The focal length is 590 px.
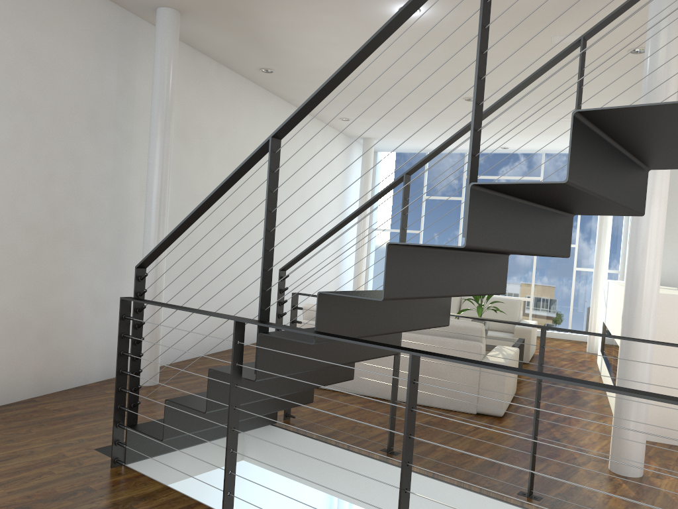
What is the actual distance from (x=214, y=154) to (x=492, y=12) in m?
2.44

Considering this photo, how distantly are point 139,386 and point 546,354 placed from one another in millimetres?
4890

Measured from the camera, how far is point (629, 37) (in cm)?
365

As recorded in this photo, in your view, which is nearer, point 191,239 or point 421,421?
point 421,421

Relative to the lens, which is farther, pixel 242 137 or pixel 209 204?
pixel 242 137

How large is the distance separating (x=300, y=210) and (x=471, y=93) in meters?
2.20

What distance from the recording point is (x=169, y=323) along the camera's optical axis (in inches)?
175

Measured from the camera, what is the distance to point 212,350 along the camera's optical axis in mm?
5019

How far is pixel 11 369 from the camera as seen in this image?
320 centimetres

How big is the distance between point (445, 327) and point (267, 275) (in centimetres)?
201

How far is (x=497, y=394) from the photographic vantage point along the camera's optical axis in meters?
3.59

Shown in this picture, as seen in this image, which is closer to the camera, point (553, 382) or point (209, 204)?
point (209, 204)

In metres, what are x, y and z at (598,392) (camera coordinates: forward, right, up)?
(4.53, 2.00, -0.95)

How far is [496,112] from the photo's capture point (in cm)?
574

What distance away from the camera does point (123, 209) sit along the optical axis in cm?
390

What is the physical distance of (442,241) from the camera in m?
8.23

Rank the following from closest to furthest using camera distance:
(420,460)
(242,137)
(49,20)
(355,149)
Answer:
1. (420,460)
2. (49,20)
3. (242,137)
4. (355,149)

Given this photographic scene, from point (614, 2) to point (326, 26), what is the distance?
67.2 inches

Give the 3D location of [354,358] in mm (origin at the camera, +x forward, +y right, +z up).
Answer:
(2451, 65, -371)

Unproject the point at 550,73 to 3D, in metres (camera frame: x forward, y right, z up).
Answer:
(4.45, 1.60, 1.49)

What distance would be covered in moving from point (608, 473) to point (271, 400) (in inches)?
64.1

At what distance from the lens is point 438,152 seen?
260cm

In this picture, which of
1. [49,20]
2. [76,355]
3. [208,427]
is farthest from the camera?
[76,355]
